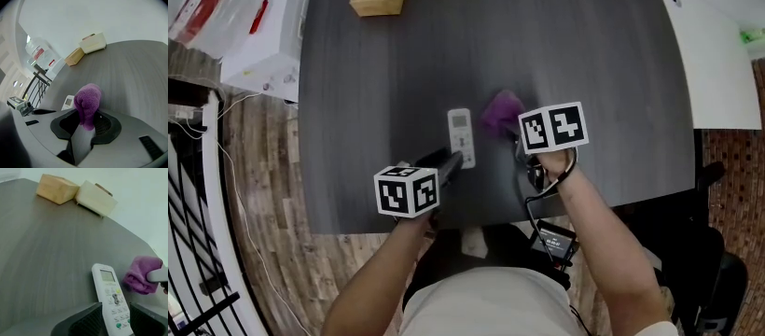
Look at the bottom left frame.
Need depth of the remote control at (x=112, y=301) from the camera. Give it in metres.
0.116 m

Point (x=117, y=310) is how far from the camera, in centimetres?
10.6 cm

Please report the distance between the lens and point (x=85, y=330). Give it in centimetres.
6.0 cm

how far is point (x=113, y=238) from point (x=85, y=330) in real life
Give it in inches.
14.0 in

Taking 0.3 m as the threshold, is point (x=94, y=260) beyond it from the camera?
No

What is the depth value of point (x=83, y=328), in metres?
0.059 m

